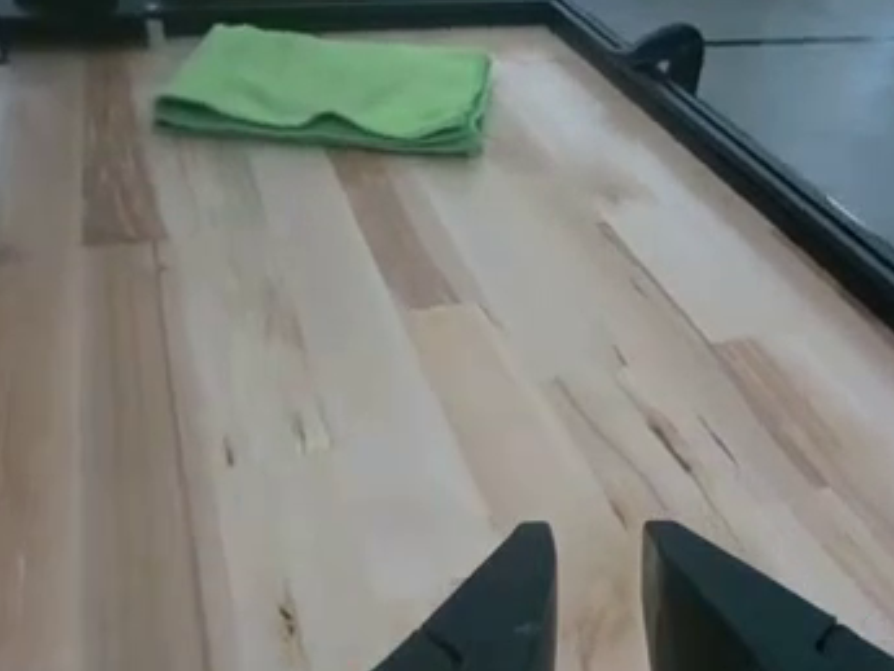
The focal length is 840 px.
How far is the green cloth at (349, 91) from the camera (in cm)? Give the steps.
Real size ~ 19.0 cm
Endpoints: (175, 75), (485, 105)
Apparent size = sqrt((485 - 175)**2 + (105 - 75)**2) = 311 px
Distance from the camera = focal length * real size / apparent size = 840 * 19.0 / 311 = 51.3 cm
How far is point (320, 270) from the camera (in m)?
0.400
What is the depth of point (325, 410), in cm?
32.9
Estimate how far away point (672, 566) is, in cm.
8.9
